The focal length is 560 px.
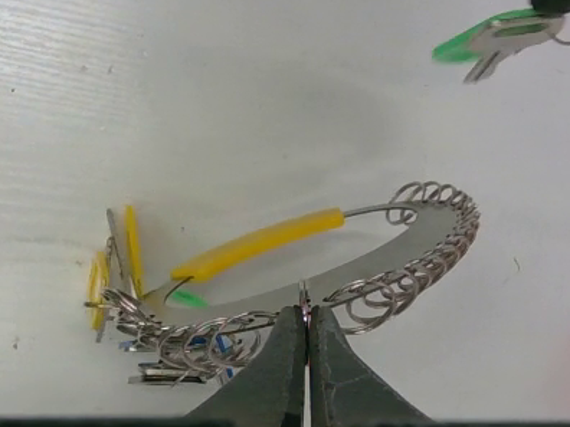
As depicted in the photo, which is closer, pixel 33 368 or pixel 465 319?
pixel 33 368

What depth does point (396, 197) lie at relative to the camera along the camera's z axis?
0.293 m

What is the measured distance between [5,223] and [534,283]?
0.931 feet

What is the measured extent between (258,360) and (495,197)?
25.4cm

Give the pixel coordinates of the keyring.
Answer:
(259, 240)

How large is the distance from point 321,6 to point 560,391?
27.1 cm

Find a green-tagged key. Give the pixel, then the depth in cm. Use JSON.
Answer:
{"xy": [497, 43], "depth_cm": 15.0}

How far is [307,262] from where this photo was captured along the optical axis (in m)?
0.273

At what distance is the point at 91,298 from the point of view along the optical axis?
9.27 inches

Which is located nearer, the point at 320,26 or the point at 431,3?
the point at 320,26

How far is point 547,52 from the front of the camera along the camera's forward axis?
13.16 inches

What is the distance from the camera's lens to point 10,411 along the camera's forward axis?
0.734 ft

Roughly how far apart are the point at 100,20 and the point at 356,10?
122 mm

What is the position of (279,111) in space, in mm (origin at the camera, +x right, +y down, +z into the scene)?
(-2, -48, 268)

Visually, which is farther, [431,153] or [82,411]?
[431,153]

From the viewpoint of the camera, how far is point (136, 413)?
9.51 inches

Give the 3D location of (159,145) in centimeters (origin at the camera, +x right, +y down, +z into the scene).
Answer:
(-5.4, -2.9, 24.7)

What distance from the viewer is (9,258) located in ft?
0.737

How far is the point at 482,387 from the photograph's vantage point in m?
0.315
